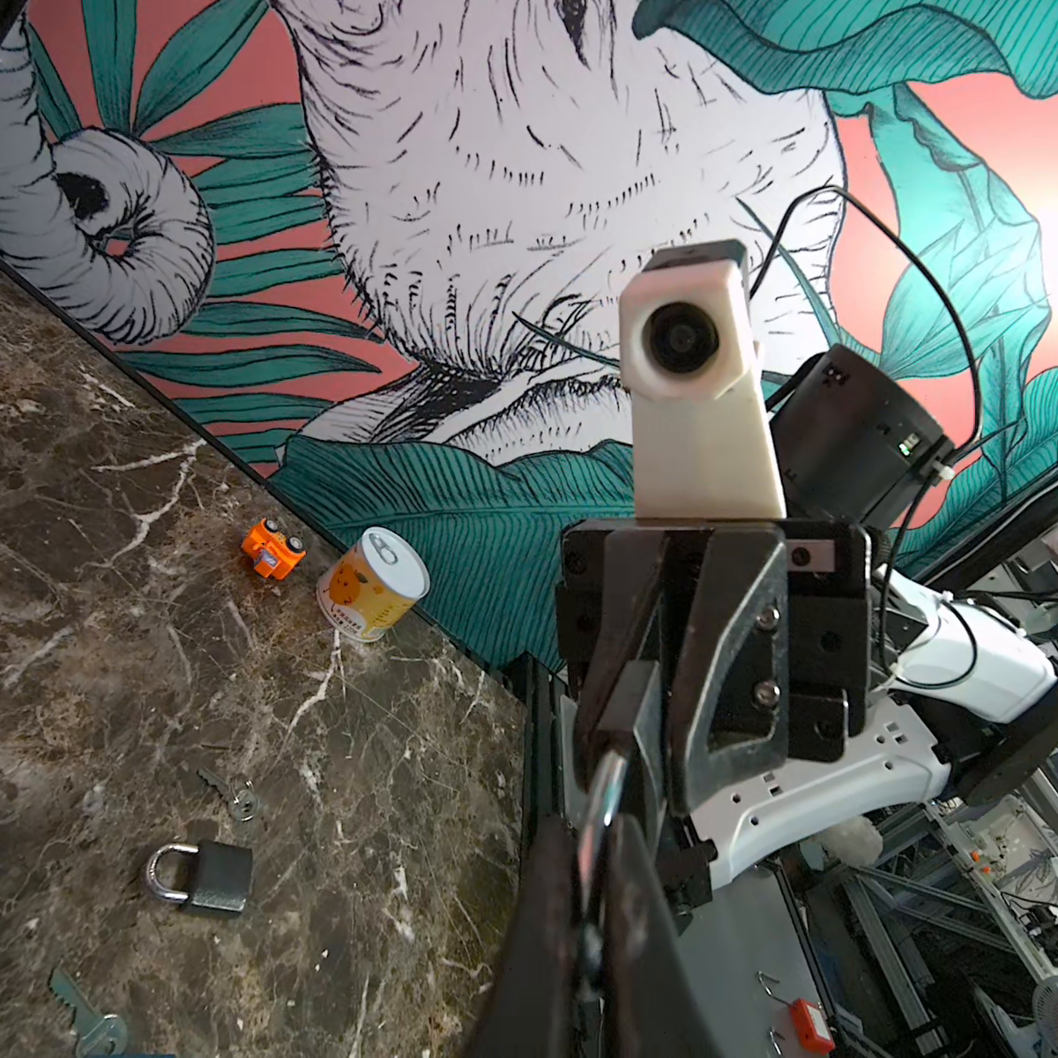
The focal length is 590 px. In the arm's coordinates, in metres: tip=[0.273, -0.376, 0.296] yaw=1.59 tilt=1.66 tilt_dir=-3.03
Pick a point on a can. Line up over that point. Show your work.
Can: at (372, 583)
Spot straight below the gripper: below the picture
Offset right in the picture: about -0.026 m
Offset up in the picture: about 0.387 m
Picture right, in the arm's axes = (cos(yaw), sin(yaw)) = (cos(1.59), sin(1.59)) = (-0.019, 1.000)
Picture up, in the arm's axes = (-sin(yaw), cos(yaw)) = (-1.000, -0.019)
Move = offset right * picture right + offset up * picture up = -0.026 * (-0.019, 1.000) + 0.387 * (-1.000, -0.019) = (-0.387, -0.033) m
New position = tip + move = (0.273, -0.376) + (-0.387, -0.033) = (-0.114, -0.409) m
Length of the move = sqrt((-0.387)^2 + (-0.033)^2) = 0.388 m
Lined up before the move (within 0.02 m)? 0.388 >= 0.02, so no
